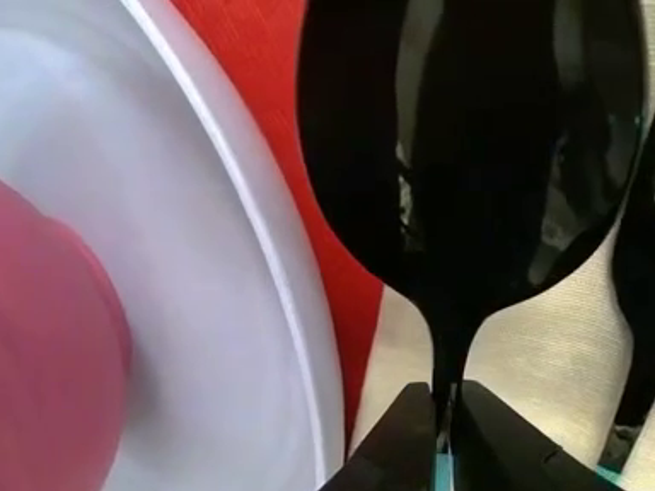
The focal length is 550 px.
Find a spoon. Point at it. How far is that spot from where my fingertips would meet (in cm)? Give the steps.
Where the fingertips would meet: at (440, 401), depth ≈ 10.9 cm
Spoon: at (471, 96), depth ≈ 8.2 cm
Ahead = object depth - fingertip depth = 8.2 - 10.9 = -2.7 cm
Right of the fingertips ≈ 0.2 cm
Down from the fingertips ≈ -5.0 cm
Total distance = sqrt(ahead^2 + right^2 + down^2) = sqrt((-2.7)^2 + 0.2^2 + (-5.0)^2) = 5.7 cm
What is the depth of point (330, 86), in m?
0.085
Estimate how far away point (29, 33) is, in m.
0.167
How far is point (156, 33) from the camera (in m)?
0.101
